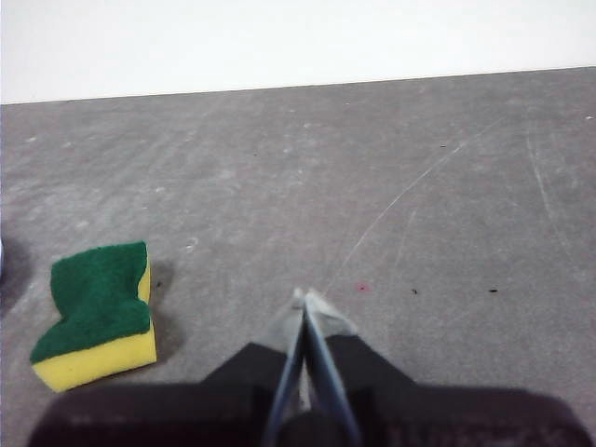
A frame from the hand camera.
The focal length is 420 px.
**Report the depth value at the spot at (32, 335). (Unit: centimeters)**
30.0 cm.

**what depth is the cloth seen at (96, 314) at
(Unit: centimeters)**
26.2 cm.

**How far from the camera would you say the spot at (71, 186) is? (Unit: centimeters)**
49.5 cm.

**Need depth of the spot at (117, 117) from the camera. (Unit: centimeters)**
69.8 cm.

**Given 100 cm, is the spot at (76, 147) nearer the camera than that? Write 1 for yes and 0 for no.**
1

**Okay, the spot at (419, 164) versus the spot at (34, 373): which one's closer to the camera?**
The spot at (34, 373).

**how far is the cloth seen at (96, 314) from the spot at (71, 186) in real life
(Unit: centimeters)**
29.2 cm.

